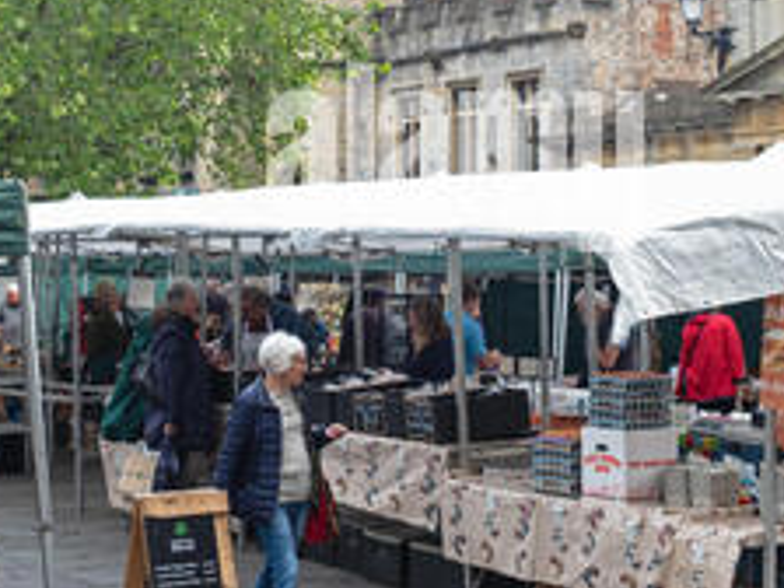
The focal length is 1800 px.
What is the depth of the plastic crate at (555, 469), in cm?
953.1
